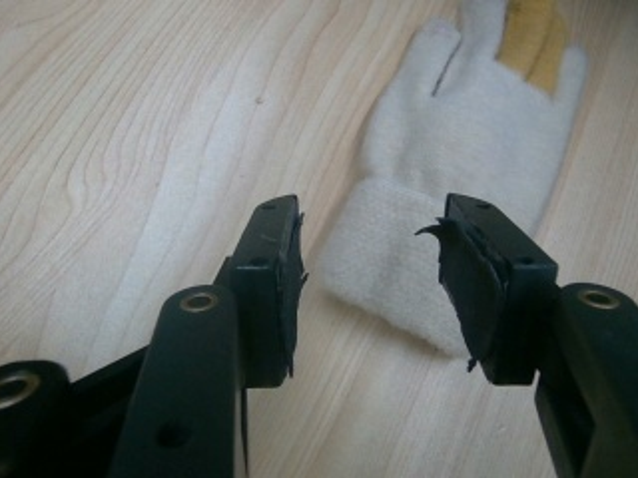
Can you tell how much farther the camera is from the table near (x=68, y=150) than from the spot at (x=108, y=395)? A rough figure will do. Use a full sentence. Depth-wise, the table near (x=68, y=150) exceeds the spot at (x=108, y=395) by 13 centimetres.
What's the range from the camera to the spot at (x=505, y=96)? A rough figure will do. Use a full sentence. In this image, the depth of the spot at (x=505, y=96) is roughly 19 centimetres.
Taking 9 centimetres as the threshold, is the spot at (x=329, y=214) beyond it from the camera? yes
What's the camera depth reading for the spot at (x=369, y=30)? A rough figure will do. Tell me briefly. The scene depth at the spot at (x=369, y=30) is 23 centimetres.
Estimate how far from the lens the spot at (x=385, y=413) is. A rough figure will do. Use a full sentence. The camera sees the spot at (x=385, y=413) at a depth of 17 centimetres.
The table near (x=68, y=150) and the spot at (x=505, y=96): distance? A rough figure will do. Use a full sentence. From the table near (x=68, y=150) to the spot at (x=505, y=96) it is 20 centimetres.
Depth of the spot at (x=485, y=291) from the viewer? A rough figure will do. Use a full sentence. From the lens, the spot at (x=485, y=291) is about 8 centimetres away.
